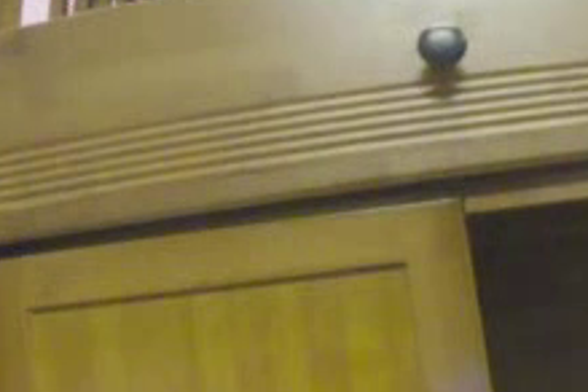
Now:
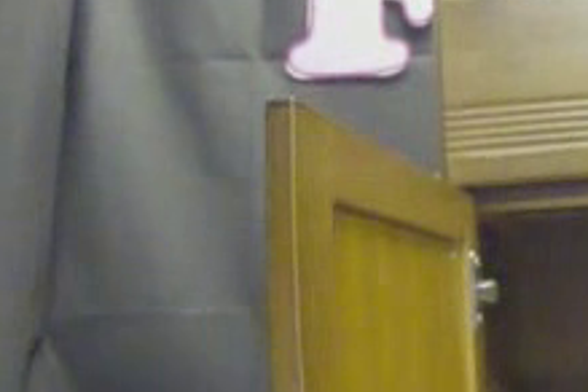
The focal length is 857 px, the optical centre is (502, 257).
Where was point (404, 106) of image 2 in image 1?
hidden
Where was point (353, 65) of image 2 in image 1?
hidden
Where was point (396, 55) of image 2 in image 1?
hidden
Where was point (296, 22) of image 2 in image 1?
out of view
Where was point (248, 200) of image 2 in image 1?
out of view
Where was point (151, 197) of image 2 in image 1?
out of view
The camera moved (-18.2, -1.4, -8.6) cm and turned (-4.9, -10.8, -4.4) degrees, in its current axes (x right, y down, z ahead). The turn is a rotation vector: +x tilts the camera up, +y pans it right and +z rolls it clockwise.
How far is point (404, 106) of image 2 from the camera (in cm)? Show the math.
Match in image 1: hidden, so can't triangulate
Depth ≈ 115.6 cm
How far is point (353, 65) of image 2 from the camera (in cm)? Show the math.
Match in image 1: hidden, so can't triangulate
Depth ≈ 114.4 cm
